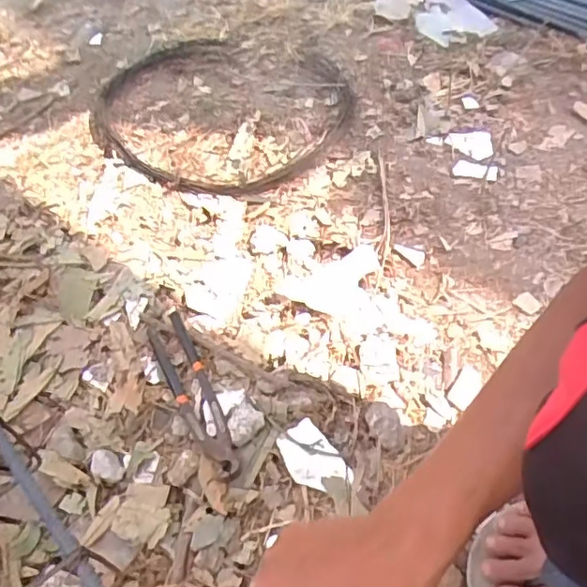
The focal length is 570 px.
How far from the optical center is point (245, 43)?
0.939m

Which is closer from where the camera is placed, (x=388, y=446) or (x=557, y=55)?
(x=388, y=446)

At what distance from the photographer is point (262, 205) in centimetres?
78.4

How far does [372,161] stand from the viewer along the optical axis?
81.8cm

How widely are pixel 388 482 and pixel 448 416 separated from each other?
0.316 ft

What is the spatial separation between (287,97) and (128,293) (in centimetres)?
38.8

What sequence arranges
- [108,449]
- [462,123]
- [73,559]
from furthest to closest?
[462,123]
[108,449]
[73,559]

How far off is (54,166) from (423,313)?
582 mm

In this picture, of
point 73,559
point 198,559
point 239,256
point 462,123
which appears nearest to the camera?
point 73,559

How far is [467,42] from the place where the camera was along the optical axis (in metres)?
0.937

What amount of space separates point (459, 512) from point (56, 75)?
951 mm

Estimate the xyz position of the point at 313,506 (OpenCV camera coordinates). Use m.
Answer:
(0.020, 0.210, 0.563)

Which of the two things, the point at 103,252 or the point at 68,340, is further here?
the point at 103,252

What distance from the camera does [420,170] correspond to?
81.2 centimetres

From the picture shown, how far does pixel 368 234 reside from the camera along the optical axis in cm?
74.8

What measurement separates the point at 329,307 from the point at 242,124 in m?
0.340

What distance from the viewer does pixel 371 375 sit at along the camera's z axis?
63.4 centimetres

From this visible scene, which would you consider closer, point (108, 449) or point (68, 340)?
point (108, 449)

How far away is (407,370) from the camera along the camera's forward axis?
63.4 cm

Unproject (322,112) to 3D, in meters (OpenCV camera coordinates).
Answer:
(0.043, -0.270, 0.857)

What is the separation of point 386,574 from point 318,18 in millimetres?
910

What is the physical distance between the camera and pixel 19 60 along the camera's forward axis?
3.289 feet

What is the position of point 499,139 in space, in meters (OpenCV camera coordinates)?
(0.298, -0.223, 0.829)
